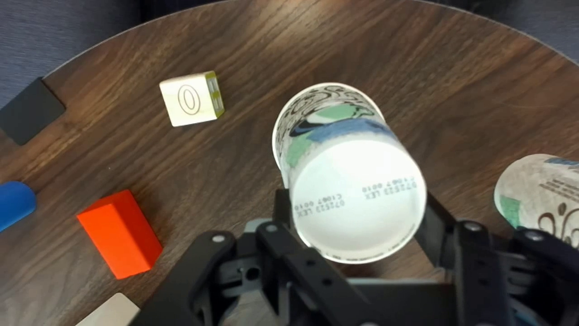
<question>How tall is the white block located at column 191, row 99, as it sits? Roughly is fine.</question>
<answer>29 mm.</answer>
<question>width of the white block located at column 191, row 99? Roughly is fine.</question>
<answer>37 mm.</answer>
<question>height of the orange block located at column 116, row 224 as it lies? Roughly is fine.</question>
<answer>29 mm.</answer>
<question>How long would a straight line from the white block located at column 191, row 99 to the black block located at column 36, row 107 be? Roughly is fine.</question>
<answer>125 mm.</answer>
